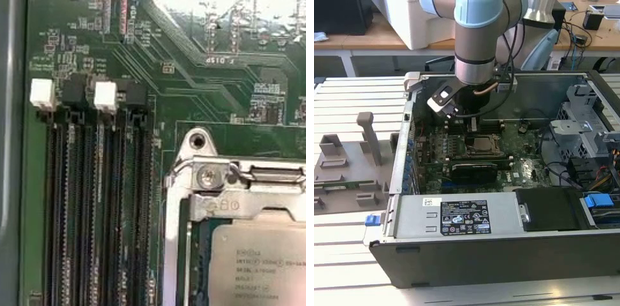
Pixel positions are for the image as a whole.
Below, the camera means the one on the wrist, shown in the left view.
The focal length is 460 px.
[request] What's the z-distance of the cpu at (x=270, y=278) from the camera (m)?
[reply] It's 0.152m away.
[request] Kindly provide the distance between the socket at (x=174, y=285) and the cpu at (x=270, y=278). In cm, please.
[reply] Roughly 3.5cm in a straight line.
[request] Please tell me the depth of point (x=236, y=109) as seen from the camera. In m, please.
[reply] 0.163m or so.
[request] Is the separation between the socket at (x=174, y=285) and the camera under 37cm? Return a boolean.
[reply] true
